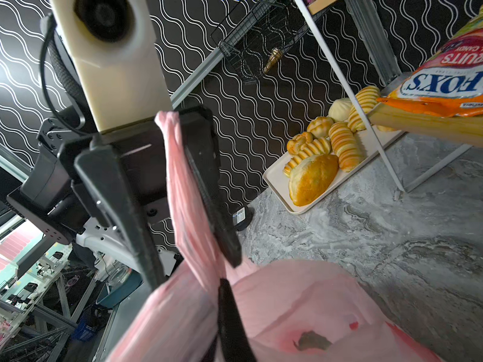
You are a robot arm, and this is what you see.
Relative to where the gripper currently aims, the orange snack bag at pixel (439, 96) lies 251 millimetres to the right and 61 millimetres up.
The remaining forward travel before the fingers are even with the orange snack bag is 174 millimetres.
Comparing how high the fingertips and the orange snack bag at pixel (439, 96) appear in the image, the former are lower.
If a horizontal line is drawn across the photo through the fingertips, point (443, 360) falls below it.
